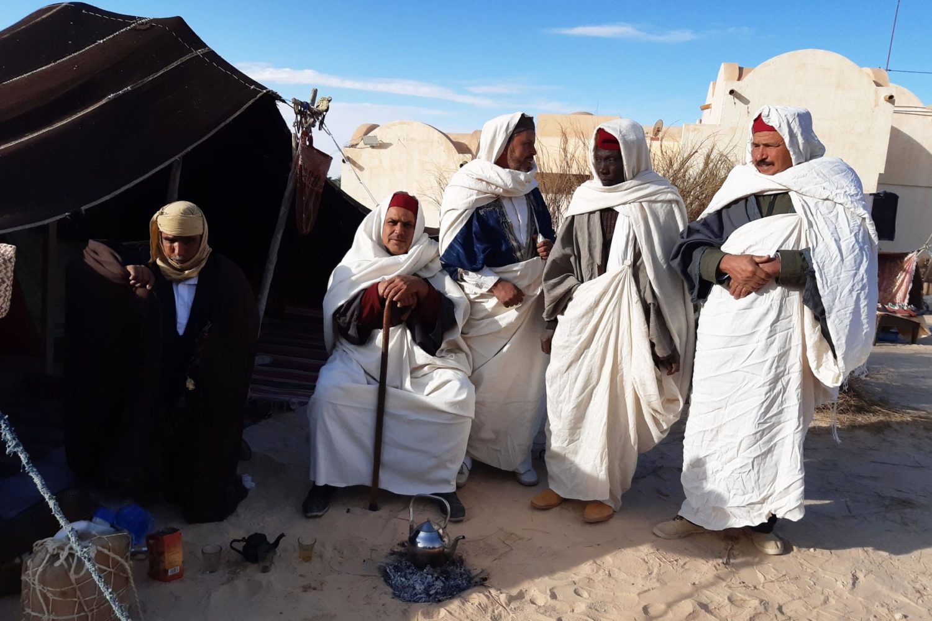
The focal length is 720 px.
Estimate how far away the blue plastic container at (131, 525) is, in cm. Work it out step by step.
Edges: (133, 504), (133, 545)
Physical span ≈ 16.8 cm
Span in the image = 545 - 504 = 41 px
Distance = focal length × physical span / span in the image = 720 × 16.8 / 41 = 295.0 cm
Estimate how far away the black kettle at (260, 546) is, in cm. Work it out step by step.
Edges: (229, 544), (279, 544)
Physical span ≈ 20.5 cm
Span in the image = 279 - 229 = 50 px
Distance = focal length × physical span / span in the image = 720 × 20.5 / 50 = 295.2 cm
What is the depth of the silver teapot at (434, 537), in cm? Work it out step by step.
Edges: (434, 494), (434, 565)
Physical span ≈ 29.4 cm
Span in the image = 565 - 494 = 71 px
Distance = focal length × physical span / span in the image = 720 × 29.4 / 71 = 298.1 cm
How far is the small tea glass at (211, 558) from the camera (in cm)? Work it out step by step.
Edges: (211, 544), (211, 573)
Physical span ≈ 11.5 cm
Span in the image = 573 - 544 = 29 px
Distance = focal length × physical span / span in the image = 720 × 11.5 / 29 = 285.5 cm
